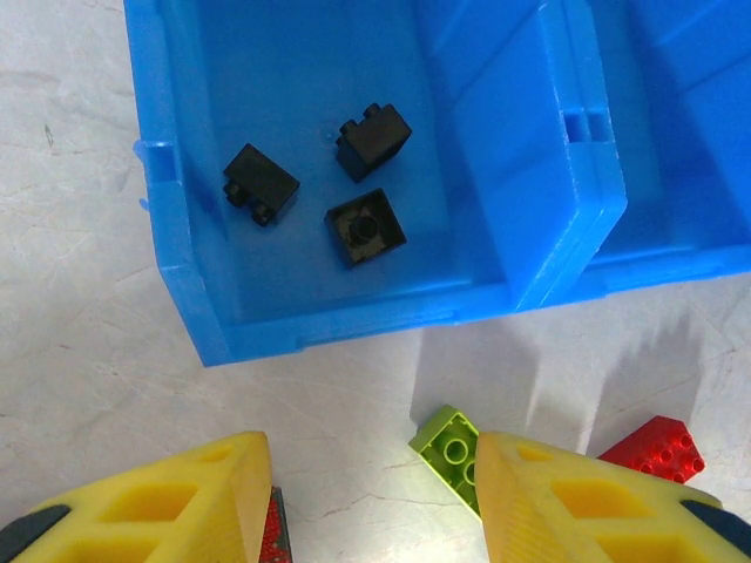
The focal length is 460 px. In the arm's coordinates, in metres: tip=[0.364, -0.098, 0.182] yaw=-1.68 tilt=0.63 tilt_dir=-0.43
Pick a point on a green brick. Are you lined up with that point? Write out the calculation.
Green brick: pixel (444, 442)
Spot straight below the gripper: (304, 388)
Gap right in the image ≈ 0.070 m
Gap up in the image ≈ -0.027 m
Image right, in the arm's axes = (cos(yaw), sin(yaw)) = (cos(-1.68), sin(-1.68)) = (-0.109, -0.994)
Image up, in the arm's axes = (-sin(yaw), cos(yaw)) = (0.994, -0.109)
Move = gap right · image right + gap up · image up = 0.070 · (-0.109, -0.994) + (-0.027) · (0.994, -0.109) = (-0.034, -0.067) m
Goal = tip + move = (0.364, -0.098) + (-0.034, -0.067) = (0.330, -0.165) m
Length of the move = √((-0.034)² + (-0.067)²) = 0.075 m
Lined up (within 0.02 m)? 0.075 ≥ 0.02, so no
